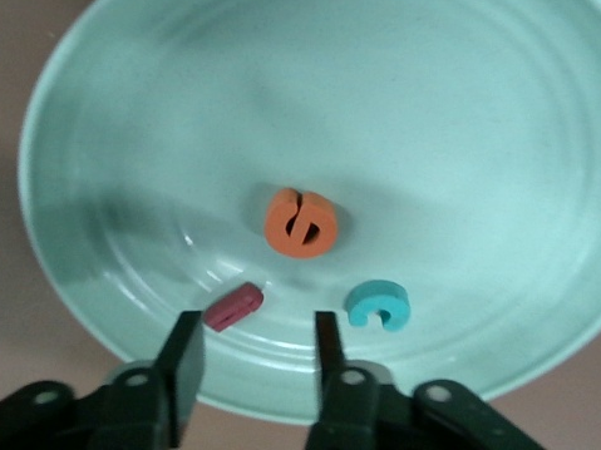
[request] The green plate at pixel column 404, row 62 on the left side of the tool? Write 1 for yes and 0 for no.
[reply] 0
